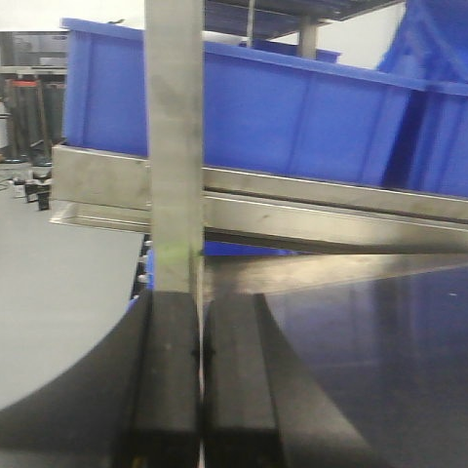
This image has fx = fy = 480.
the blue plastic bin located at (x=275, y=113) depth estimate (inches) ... 25
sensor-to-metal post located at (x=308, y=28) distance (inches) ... 47
